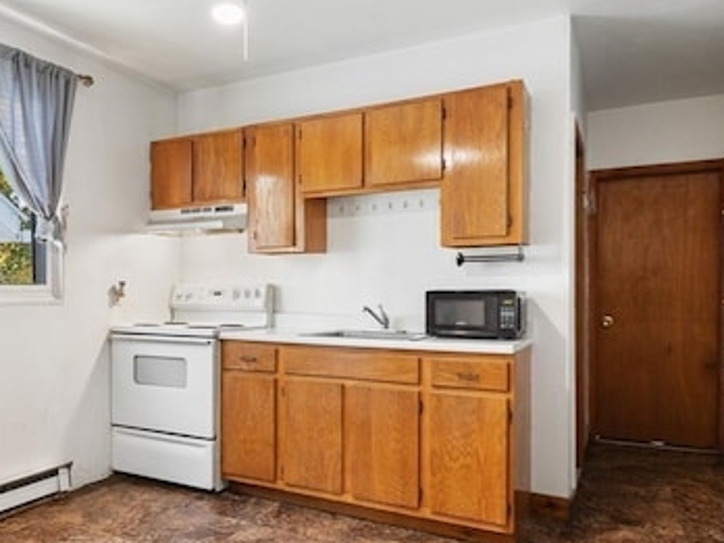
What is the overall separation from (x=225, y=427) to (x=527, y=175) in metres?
2.11

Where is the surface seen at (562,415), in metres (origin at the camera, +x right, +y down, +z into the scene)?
(1.00, 0.74, 3.44)

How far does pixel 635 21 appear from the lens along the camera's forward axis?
3.59m

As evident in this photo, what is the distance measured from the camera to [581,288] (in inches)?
168

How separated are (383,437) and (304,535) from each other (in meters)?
0.59

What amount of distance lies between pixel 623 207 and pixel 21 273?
4.27 m

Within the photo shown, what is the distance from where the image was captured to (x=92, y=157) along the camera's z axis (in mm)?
3590

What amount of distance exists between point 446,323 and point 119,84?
248 centimetres

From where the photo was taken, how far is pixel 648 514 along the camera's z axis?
3.52 metres

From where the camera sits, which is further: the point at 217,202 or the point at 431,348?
the point at 217,202

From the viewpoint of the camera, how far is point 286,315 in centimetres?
403

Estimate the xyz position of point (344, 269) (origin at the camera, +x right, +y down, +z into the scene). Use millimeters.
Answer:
(-127, -11, 3906)

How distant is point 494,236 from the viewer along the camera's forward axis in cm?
327

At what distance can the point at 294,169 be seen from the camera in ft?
12.0

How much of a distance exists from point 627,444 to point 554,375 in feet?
6.89

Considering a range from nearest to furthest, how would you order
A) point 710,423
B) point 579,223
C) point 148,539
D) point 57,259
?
point 148,539 < point 57,259 < point 579,223 < point 710,423

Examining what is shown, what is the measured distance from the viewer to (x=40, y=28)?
318 centimetres

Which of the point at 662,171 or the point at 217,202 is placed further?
the point at 662,171

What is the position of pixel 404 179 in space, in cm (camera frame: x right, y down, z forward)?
(20, -48, 342)

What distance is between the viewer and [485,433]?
2.93m

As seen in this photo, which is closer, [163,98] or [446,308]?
[446,308]

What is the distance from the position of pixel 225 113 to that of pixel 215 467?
2.34 metres

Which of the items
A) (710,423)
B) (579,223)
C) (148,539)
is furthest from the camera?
(710,423)
